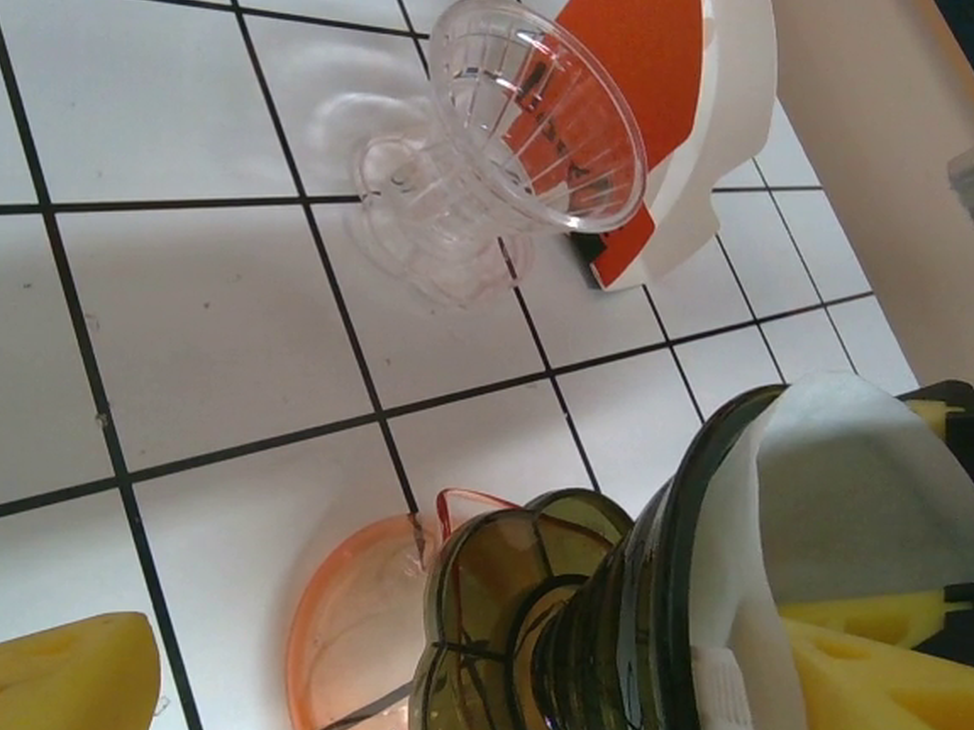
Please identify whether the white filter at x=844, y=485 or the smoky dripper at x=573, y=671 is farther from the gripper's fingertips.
the white filter
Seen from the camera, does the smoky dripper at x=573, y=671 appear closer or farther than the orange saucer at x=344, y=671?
closer
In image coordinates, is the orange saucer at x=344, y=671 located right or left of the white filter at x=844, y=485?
left
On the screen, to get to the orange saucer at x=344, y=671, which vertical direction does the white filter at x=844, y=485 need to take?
down
